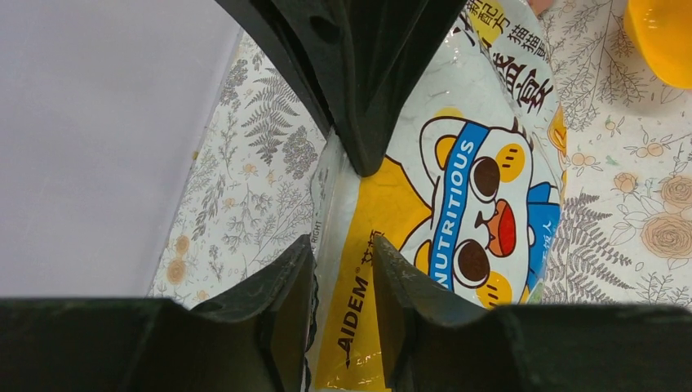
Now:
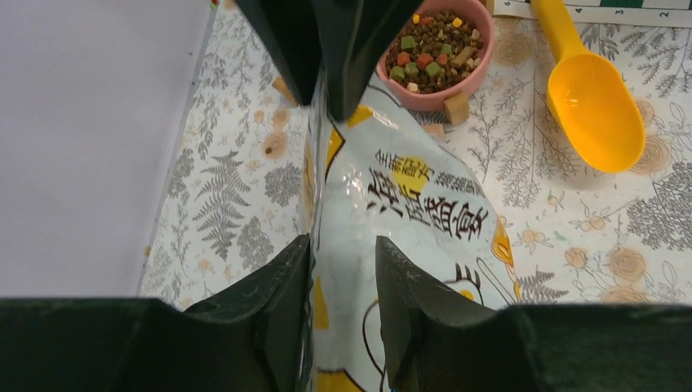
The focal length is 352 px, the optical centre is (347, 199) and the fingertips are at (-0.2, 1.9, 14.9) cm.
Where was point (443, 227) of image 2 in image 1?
[507, 88]
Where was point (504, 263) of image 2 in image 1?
[558, 150]
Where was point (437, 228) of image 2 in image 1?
[503, 85]
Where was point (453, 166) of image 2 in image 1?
[529, 19]
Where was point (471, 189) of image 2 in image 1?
[541, 53]
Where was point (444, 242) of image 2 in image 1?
[507, 99]
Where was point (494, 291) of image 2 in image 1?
[545, 167]
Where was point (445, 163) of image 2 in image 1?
[523, 14]
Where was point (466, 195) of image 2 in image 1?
[535, 59]
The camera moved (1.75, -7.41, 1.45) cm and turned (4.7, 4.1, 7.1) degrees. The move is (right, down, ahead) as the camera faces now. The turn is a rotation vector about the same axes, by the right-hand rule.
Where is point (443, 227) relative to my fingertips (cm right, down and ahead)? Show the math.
Same point in image 1: (507, 88)
Lens distortion: small
With the camera's turn undone = (507, 88) rotated by (-4.7, -4.1, -7.1) degrees = (462, 105)
Disparity in y = 105 − 227 = -122 px
Pixels from centre = 105 − 199 = -94 px
Depth = (focal length × move down − pixels from centre × move ahead) / disparity = (352 × (-7.41) − (-94) × 1.45) / (-122) = (-2608.32 − (-136.3)) / (-122) = -2472.02 / (-122) = 20.3 cm
Right of the camera = (x − centre x) × depth / focal length = (443 − 347) × 20.3 / 352 = 5.5 cm
Down from the camera = (y − centre y) × depth / focal length = (227 − 199) × 20.3 / 352 = 1.6 cm
Offset = (right, down, depth) − fingertips = (5.5, 1.6, 20.3) − (-0.2, 1.9, 14.9) = (5.7, -0.3, 5.4) cm
Between the fingers? no
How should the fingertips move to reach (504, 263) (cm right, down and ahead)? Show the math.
Same point in image 1: (558, 150)
Lens distortion: small
With the camera's turn undone = (558, 150) rotated by (-4.7, -4.1, -7.1) degrees = (518, 158)
Disparity in y = 158 − 263 = -105 px
Pixels from centre = 158 − 199 = -41 px
Depth = (focal length × move down − pixels from centre × move ahead) / disparity = (352 × (-7.41) − (-41) × 1.45) / (-105) = (-2608.32 − (-59.45)) / (-105) = -2548.87 / (-105) = 24.3 cm
Right of the camera = (x − centre x) × depth / focal length = (504 − 347) × 24.3 / 352 = 10.8 cm
Down from the camera = (y − centre y) × depth / focal length = (263 − 199) × 24.3 / 352 = 4.4 cm
Offset = (right, down, depth) − fingertips = (10.8, 4.4, 24.3) − (-0.2, 1.9, 14.9) = (11.0, 2.5, 9.4) cm
Between the fingers? no
